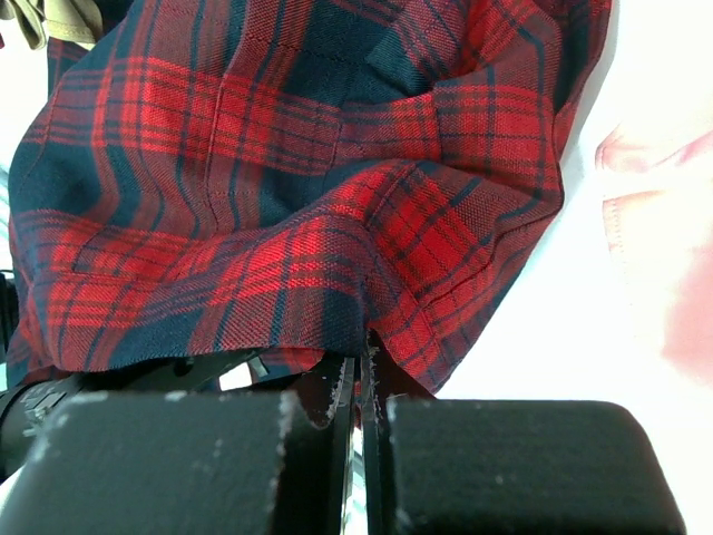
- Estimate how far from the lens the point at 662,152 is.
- approximately 17.8 centimetres
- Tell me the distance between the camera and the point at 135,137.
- approximately 21.8 centimetres
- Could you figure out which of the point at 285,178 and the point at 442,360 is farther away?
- the point at 285,178
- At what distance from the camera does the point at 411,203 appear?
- approximately 17.0 centimetres
